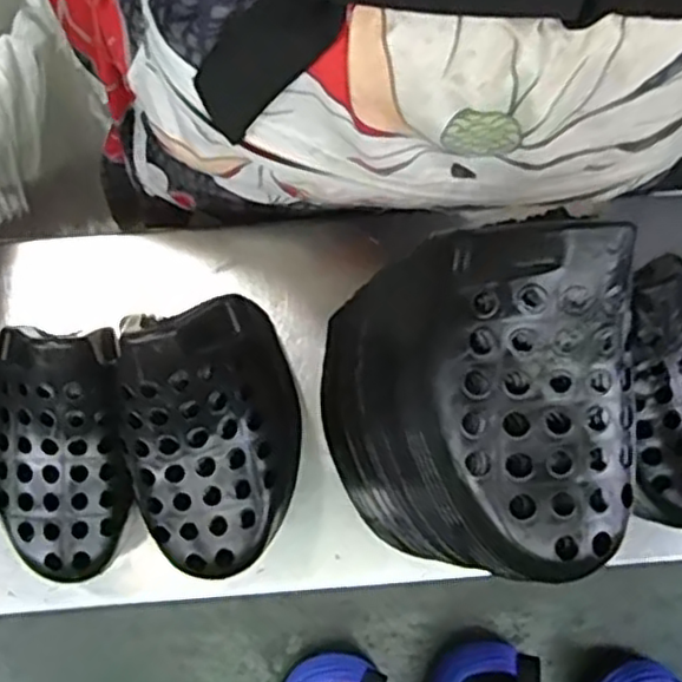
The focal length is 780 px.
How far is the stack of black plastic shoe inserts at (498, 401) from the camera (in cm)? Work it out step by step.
Edge pixels: (514, 222), (514, 580)
Actual size ≈ 17.1 cm
Size in pixels = 580 - 222 = 358 px
Depth = focal length × actual size / size in pixels = 780 × 17.1 / 358 = 37.3 cm
